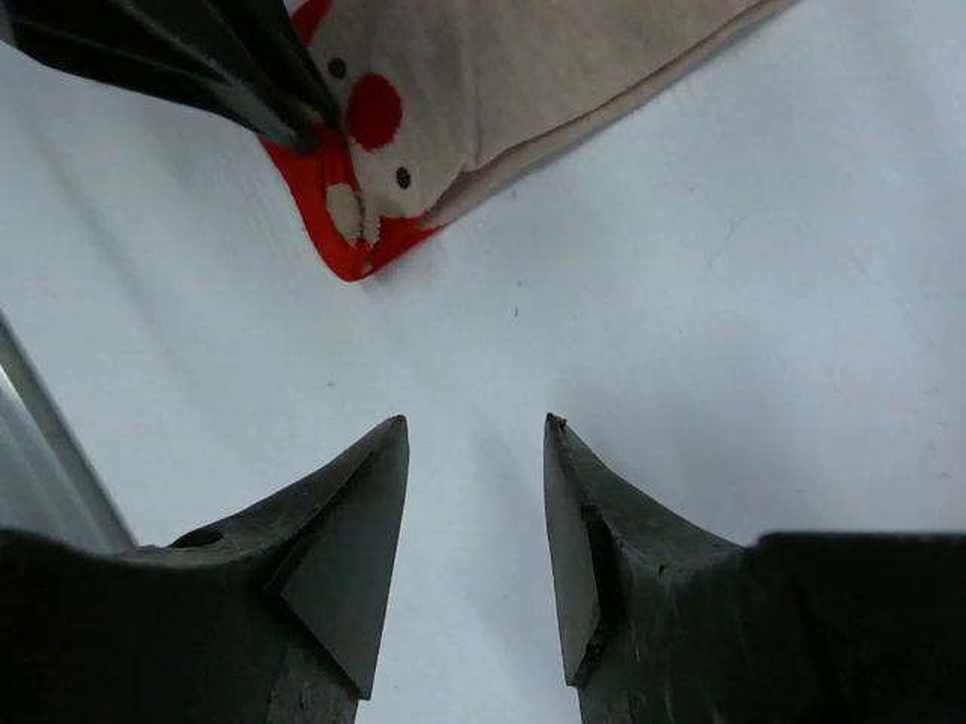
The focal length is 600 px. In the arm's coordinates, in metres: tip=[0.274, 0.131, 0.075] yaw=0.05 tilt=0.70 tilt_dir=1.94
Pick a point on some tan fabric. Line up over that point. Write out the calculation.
Tan fabric: pixel (501, 82)
Spot straight below the gripper: (528, 372)
Error right in the picture ~ -0.009 m
Error up in the picture ~ 0.096 m
Picture right, in the arm's axes = (cos(yaw), sin(yaw)) = (cos(0.05), sin(0.05)) = (0.999, 0.050)
Picture up, in the arm's axes = (-sin(yaw), cos(yaw)) = (-0.050, 0.999)
Move = error right * picture right + error up * picture up = -0.009 * (0.999, 0.050) + 0.096 * (-0.050, 0.999) = (-0.014, 0.095) m
New position = tip + move = (0.274, 0.131) + (-0.014, 0.095) = (0.260, 0.226) m
Distance to move = sqrt((-0.014)**2 + 0.095**2) = 0.096 m
Lined up already (within 0.02 m)? 0.096 >= 0.02, so no
